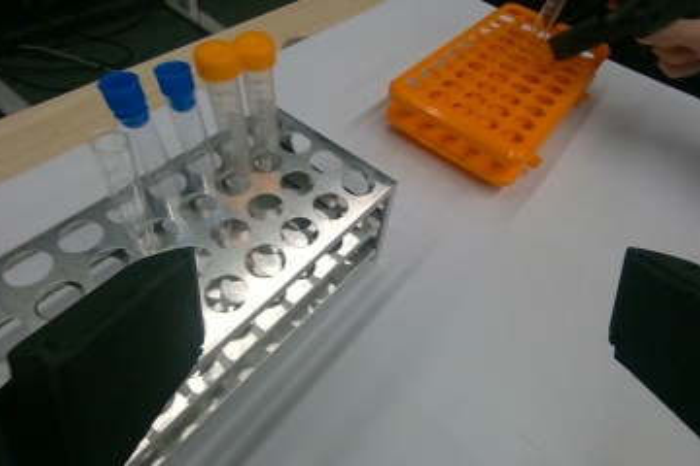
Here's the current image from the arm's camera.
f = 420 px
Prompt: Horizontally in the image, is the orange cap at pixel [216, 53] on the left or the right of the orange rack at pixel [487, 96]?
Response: left

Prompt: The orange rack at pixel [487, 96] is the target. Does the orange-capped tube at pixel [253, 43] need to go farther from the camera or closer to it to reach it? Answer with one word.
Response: farther

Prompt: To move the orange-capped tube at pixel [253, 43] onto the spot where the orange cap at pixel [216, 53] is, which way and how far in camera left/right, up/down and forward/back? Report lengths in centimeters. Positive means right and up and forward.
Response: [-1.5, -0.9, -1.1]

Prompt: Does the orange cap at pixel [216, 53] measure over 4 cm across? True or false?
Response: False

